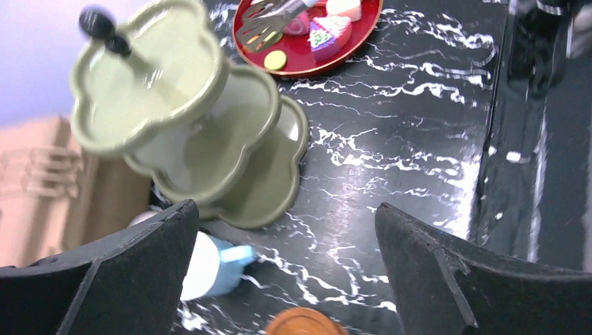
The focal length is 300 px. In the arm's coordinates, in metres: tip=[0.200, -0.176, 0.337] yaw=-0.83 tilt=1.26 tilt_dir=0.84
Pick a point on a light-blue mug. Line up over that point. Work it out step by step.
Light-blue mug: at (220, 258)
Going straight down, the gripper lands at: (351, 260)
Error right in the picture ≈ -0.153 m
Error up in the picture ≈ -0.004 m
Picture right, in the arm's axes = (cos(yaw), sin(yaw)) = (cos(-0.83), sin(-0.83)) = (0.675, -0.738)
Picture up, in the arm's axes = (-sin(yaw), cos(yaw)) = (0.738, 0.675)
Move = error right · picture right + error up · picture up = -0.153 · (0.675, -0.738) + (-0.004) · (0.738, 0.675) = (-0.106, 0.110) m
Target = tip + move = (0.200, -0.176) + (-0.106, 0.110) = (0.094, -0.066) m
Length of the move = √((-0.106)² + 0.110²) = 0.153 m
Already lined up (within 0.02 m)? 0.153 ≥ 0.02, so no
